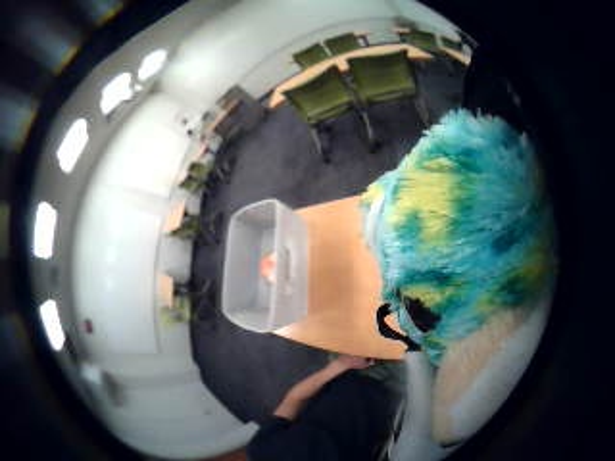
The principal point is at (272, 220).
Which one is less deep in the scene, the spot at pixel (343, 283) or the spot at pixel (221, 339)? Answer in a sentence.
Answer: The spot at pixel (343, 283) is in front.
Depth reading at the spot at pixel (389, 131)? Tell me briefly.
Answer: 88.4 cm.
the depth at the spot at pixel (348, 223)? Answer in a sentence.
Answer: It's 37.5 cm away.
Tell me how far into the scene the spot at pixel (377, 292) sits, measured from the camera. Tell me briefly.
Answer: Estimated at 28.7 cm.
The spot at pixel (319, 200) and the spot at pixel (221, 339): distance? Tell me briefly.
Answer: Looks like 180.5 cm.
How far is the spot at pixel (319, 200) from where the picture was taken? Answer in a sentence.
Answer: Its depth is about 114.5 cm.
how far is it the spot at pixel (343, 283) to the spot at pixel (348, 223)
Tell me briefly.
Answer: 15.9 cm or so.
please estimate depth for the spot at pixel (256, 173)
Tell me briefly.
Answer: Around 175.2 cm.
